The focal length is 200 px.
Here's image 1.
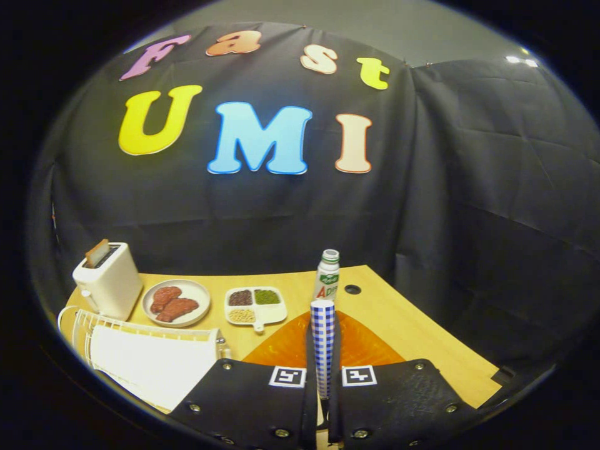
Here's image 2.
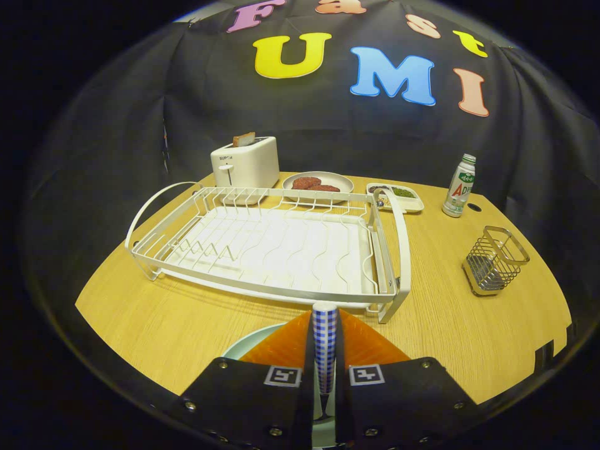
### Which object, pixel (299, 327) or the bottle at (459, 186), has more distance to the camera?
bottle at (459, 186)

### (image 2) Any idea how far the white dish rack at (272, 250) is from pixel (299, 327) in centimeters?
24.9

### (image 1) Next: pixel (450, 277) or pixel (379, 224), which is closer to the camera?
pixel (450, 277)

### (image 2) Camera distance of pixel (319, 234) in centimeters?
38.8

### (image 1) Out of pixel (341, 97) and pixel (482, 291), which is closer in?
pixel (482, 291)

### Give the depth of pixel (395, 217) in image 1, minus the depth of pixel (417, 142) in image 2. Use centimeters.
23.3

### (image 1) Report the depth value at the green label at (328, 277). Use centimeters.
42.4

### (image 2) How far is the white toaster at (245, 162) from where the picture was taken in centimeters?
43.5

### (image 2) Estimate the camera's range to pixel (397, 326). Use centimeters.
20.7

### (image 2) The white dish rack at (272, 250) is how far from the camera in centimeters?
35.5

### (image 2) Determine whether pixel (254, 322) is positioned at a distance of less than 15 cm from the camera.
no

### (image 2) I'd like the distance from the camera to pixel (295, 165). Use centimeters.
79.1

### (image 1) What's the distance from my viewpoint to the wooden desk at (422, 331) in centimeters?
36.5

